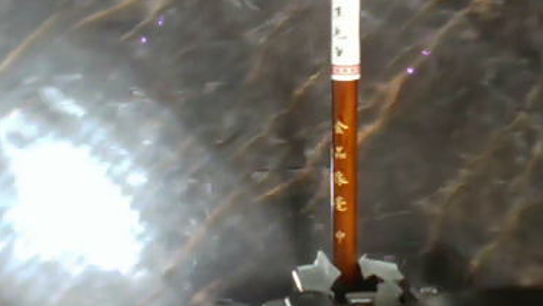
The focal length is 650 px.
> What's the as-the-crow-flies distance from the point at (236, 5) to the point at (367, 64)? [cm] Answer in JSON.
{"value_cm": 8.9}
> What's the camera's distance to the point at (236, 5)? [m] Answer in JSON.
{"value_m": 0.395}
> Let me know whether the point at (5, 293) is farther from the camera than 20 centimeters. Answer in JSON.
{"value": true}
